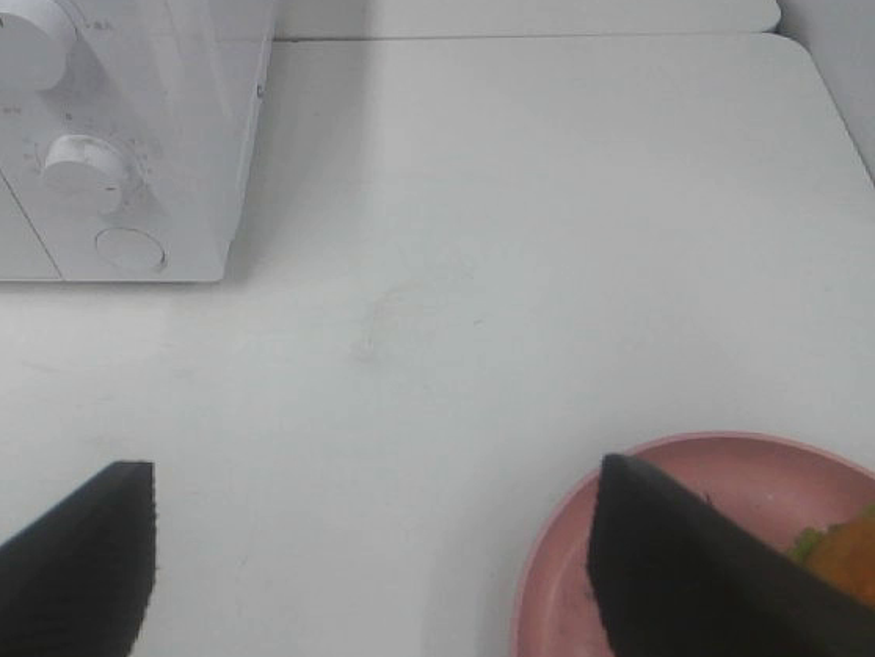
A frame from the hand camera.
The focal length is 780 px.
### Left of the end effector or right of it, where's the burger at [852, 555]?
right

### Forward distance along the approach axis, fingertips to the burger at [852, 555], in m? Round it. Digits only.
0.12

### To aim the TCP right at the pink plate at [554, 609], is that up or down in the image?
down

